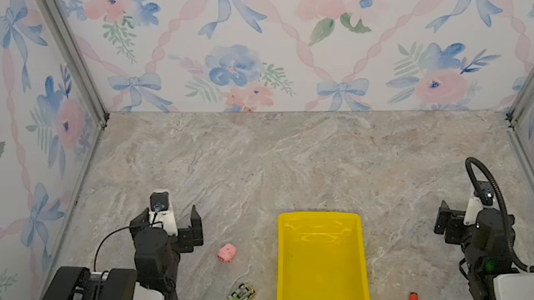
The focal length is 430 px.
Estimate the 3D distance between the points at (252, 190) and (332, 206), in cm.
20.1
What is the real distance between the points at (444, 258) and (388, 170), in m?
0.260
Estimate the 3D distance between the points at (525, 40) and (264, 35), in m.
0.642
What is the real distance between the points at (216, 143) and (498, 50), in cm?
76.5
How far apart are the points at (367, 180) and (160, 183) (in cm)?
51.9
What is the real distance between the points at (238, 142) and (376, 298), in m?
0.534
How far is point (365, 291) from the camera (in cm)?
83.5
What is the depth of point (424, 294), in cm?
90.5
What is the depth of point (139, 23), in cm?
103.9
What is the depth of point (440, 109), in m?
1.253
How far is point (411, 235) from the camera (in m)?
0.993
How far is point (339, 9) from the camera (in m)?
1.018
